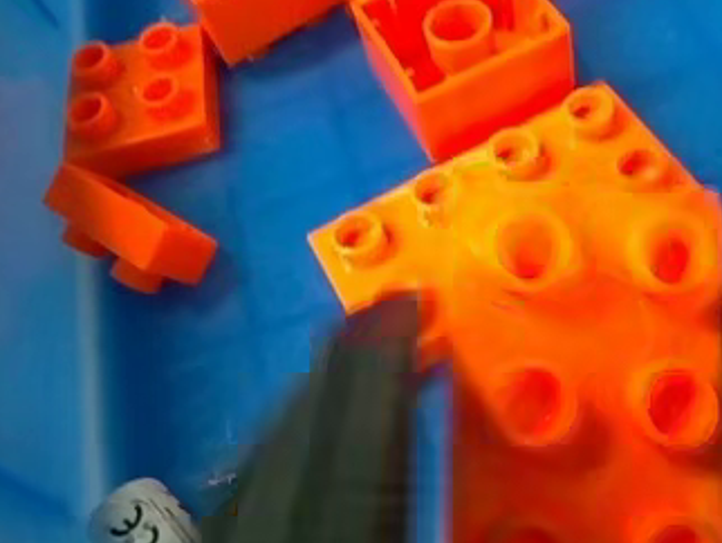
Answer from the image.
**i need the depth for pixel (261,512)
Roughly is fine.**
~7 cm

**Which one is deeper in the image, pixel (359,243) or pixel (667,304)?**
pixel (359,243)

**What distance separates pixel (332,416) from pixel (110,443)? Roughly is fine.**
~9 cm

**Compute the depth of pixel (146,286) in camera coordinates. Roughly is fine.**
~17 cm

